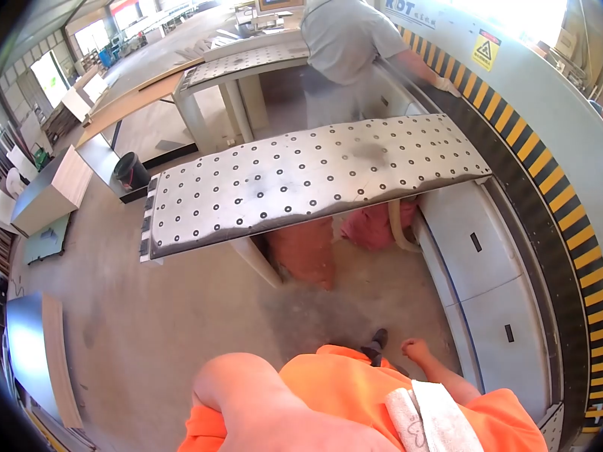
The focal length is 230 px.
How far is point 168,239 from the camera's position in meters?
0.698

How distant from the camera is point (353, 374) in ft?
1.064

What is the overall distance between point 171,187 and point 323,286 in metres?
1.054

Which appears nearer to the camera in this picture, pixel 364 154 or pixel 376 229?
pixel 364 154

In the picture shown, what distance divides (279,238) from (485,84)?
4.582ft

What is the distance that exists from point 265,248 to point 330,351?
2.738 ft

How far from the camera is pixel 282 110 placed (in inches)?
70.59

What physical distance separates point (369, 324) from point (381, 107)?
58.78 inches

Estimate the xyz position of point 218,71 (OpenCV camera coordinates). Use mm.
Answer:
(-600, -1065, 1274)

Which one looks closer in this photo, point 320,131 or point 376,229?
point 320,131

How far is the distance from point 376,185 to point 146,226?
0.855m

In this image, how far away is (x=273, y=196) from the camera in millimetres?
729

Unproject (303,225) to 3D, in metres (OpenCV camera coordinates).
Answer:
(0.006, 0.000, 0.966)

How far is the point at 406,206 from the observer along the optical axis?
3.900 ft

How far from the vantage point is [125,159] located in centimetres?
196.5

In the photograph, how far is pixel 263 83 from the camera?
6.258 ft

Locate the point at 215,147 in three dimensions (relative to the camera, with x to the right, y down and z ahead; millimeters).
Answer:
(-945, -844, 2289)

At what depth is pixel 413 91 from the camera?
1092mm

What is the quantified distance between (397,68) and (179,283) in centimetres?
214.4

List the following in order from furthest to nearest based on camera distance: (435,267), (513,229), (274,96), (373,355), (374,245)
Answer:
(274,96) → (374,245) → (435,267) → (513,229) → (373,355)

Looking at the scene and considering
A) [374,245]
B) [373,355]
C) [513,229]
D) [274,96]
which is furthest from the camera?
[274,96]

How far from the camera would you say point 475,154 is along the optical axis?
2.522 ft

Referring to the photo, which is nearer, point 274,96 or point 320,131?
point 320,131
